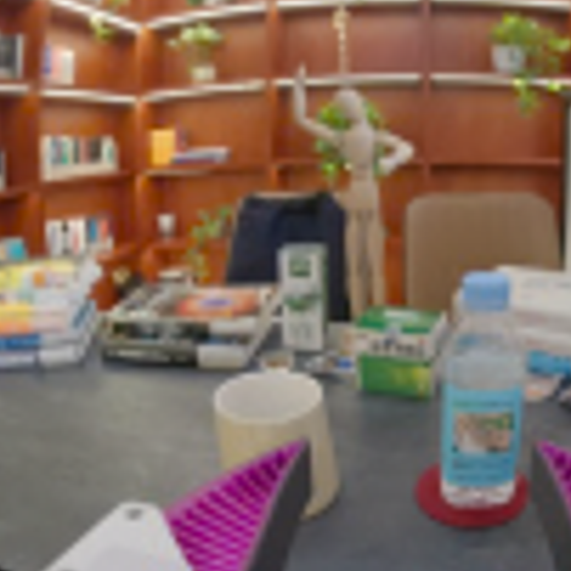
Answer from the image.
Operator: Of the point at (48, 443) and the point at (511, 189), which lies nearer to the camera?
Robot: The point at (48, 443)
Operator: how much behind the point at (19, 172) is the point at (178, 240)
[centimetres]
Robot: Approx. 96 cm
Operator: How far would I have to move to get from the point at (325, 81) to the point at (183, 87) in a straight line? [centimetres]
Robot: Approx. 79 cm
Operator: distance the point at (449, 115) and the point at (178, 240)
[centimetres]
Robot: Approx. 167 cm
